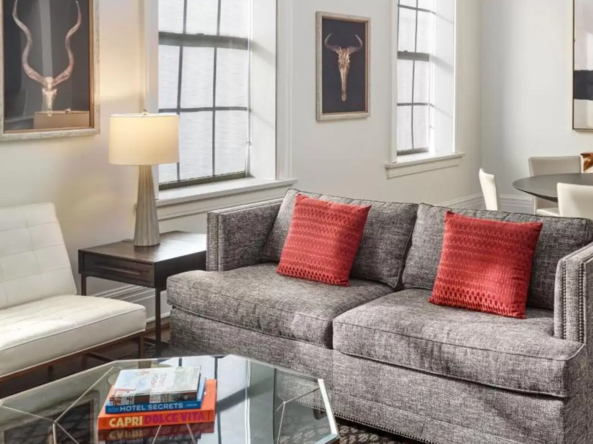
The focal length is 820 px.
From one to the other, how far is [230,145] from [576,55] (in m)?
3.48

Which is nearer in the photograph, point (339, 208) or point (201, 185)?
point (339, 208)

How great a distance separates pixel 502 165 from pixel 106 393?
5.88 meters

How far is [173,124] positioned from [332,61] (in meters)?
2.01

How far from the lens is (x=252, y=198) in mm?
5337

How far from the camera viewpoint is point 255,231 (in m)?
4.11

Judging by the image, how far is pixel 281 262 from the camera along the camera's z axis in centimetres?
388

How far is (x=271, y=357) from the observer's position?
346 cm

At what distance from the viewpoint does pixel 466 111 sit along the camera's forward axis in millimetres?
7610

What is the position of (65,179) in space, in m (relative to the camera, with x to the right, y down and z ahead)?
(-1.15, -0.21, 4.29)

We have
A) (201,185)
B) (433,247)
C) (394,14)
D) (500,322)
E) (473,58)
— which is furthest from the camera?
(473,58)

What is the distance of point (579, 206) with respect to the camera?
438 cm

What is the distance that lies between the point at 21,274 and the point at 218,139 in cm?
185

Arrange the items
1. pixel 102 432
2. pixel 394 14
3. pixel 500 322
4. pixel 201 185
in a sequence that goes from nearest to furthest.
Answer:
pixel 102 432, pixel 500 322, pixel 201 185, pixel 394 14

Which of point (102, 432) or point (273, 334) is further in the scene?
point (273, 334)

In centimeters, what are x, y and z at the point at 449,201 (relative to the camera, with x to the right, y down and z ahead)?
(142, -19, 753)

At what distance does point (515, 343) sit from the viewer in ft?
8.92

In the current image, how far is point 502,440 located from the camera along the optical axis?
8.93ft

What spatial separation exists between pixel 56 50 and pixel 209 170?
1.38m

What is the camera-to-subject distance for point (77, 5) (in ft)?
13.9

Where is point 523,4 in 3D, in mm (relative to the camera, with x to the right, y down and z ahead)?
(2084, -2001, 7412)

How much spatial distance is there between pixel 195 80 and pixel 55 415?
121 inches

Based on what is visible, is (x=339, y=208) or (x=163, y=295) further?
(x=163, y=295)
